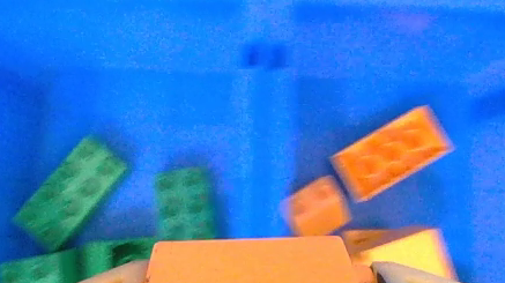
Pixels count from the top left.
3D dist the green lego located at (183,190) to the orange brick located at (411,141): 14.0 cm
d(the green brick located at (72,193), the blue bin located at (246,77)): 14.3 cm
the green brick located at (72,193) measured length: 6.5 cm
